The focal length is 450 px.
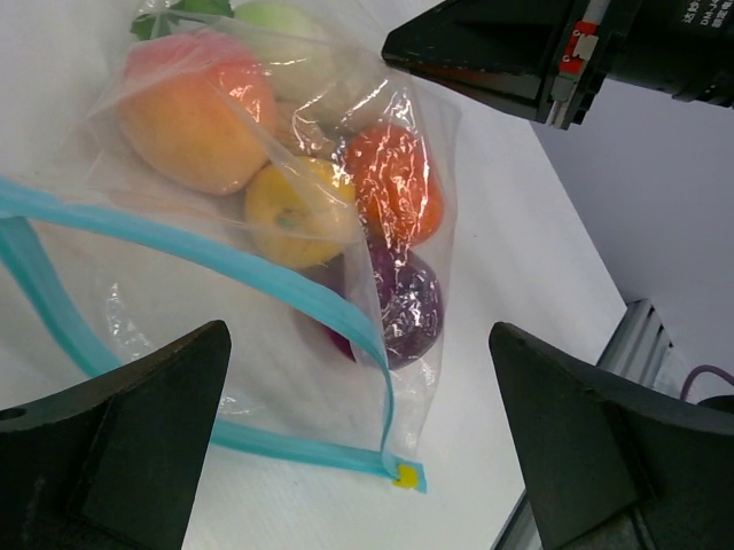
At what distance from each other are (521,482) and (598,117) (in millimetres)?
487

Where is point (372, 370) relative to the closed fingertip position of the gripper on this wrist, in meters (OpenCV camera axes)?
(0.004, 0.039, 0.134)

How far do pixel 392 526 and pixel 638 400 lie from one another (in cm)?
21.7

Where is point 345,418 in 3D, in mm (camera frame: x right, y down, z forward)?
(-13, 82, 261)

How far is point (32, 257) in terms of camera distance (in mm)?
189

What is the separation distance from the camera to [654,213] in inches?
23.45

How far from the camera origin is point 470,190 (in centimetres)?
43.0

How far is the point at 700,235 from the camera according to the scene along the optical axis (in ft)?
1.878

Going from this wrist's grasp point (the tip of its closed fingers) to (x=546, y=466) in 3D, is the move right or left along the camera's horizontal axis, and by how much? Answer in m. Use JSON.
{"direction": "right", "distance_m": 0.045}

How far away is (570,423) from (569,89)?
5.81 inches

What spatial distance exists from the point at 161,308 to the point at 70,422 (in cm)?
15.8

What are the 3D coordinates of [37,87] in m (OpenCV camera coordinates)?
(-0.162, -0.094, 0.216)

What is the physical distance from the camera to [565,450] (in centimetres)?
9.7

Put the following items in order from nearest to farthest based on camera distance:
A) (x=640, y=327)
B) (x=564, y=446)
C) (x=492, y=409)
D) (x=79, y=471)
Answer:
1. (x=79, y=471)
2. (x=564, y=446)
3. (x=492, y=409)
4. (x=640, y=327)

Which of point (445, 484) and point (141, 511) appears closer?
point (141, 511)

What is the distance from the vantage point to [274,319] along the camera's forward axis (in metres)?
0.255

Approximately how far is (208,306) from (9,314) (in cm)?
8.2

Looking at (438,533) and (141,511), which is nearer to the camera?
(141,511)

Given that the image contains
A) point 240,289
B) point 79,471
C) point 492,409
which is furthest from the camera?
point 492,409

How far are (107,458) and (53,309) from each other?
0.142m

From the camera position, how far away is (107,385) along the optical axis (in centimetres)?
9.1

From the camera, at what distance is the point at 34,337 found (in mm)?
183

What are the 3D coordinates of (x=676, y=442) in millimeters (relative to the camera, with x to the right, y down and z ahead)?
(44, 23, 63)

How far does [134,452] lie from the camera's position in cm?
8.8

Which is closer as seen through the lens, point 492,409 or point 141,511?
point 141,511

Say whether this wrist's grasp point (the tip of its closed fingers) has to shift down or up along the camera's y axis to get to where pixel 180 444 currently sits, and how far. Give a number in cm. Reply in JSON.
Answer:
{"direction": "down", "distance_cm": 2.2}

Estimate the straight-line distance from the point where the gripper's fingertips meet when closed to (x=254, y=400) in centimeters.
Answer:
11.0
